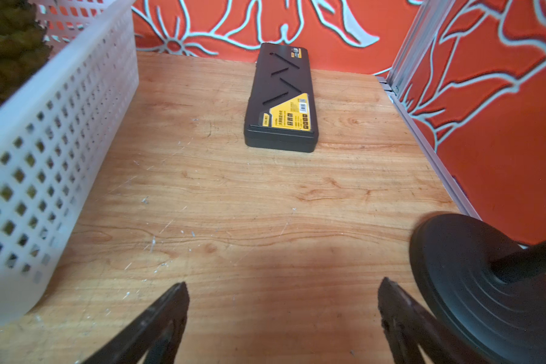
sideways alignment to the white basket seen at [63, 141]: Left: 15 cm.
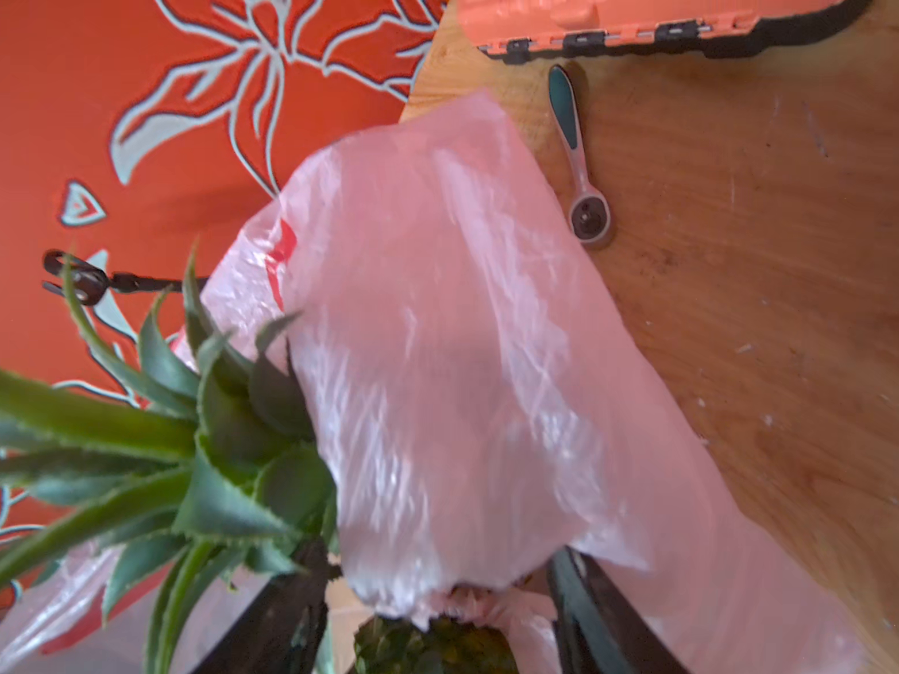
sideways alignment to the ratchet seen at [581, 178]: Right: 10 cm.
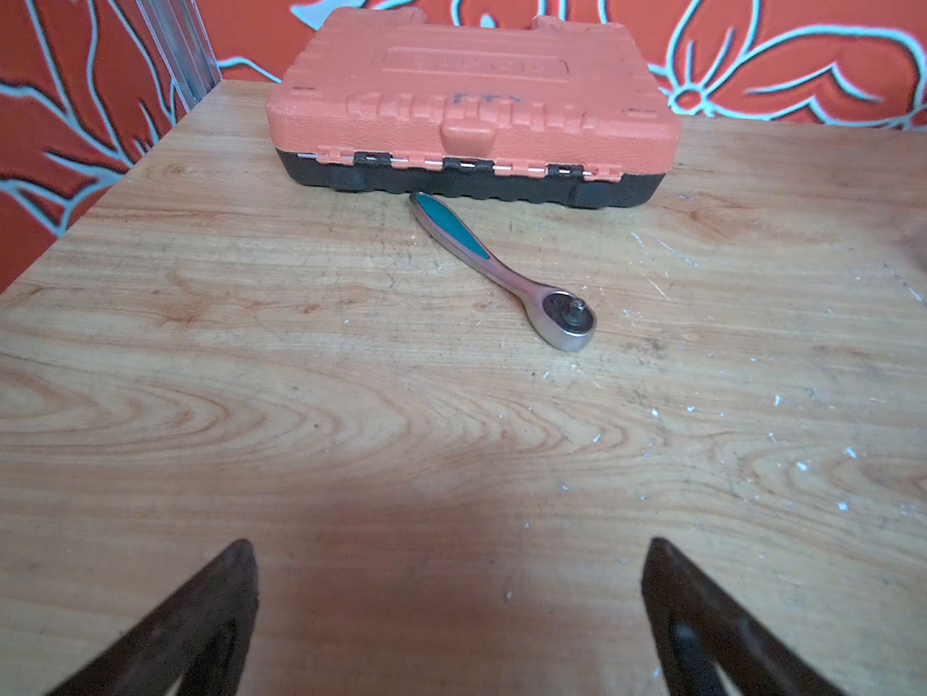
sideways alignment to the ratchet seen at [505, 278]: Right: 3 cm.
